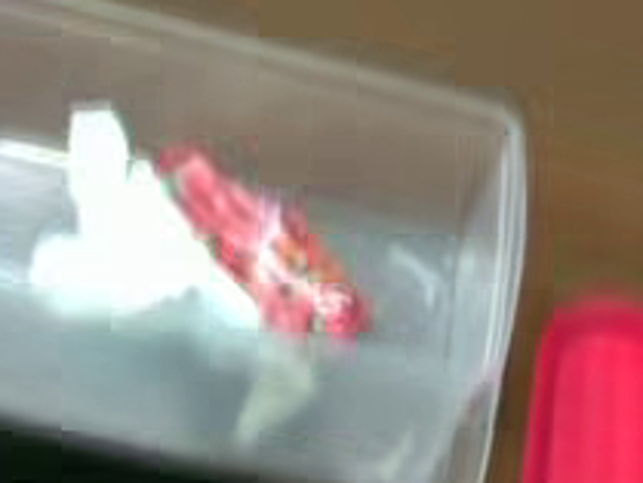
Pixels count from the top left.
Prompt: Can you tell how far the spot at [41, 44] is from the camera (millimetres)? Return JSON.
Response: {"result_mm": 523}

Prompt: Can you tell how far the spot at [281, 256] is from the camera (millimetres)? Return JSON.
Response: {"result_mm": 511}

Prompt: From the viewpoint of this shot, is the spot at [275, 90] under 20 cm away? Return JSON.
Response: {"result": false}

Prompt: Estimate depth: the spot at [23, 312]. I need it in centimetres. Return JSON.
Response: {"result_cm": 40.1}

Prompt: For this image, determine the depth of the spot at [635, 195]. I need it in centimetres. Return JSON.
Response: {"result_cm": 63.5}

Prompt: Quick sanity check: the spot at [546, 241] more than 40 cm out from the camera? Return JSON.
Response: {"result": true}

